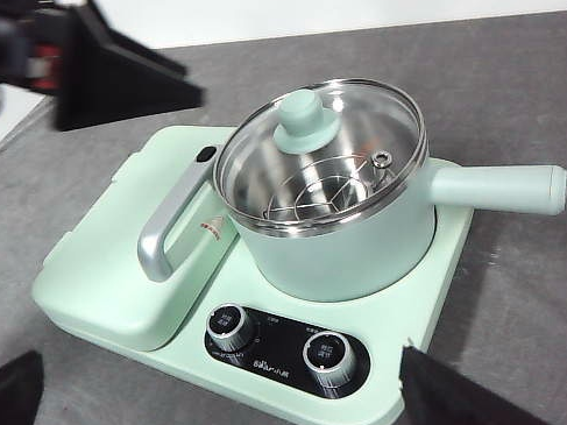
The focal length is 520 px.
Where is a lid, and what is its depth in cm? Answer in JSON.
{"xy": [324, 155], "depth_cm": 37.5}
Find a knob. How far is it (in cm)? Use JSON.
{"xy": [330, 359], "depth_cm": 35.7}
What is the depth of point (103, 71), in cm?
31.4
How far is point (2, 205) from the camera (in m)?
0.811
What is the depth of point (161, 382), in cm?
48.4
